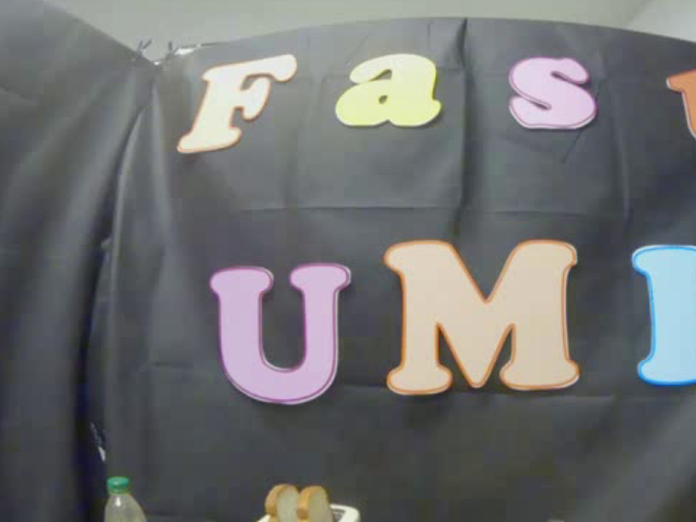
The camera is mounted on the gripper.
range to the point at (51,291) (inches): 37.6
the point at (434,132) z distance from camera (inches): 38.2
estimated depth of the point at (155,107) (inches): 46.1
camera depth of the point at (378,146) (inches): 38.8
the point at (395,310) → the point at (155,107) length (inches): 36.4
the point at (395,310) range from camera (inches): 34.4
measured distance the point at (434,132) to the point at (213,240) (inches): 21.0
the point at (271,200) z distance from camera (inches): 39.5
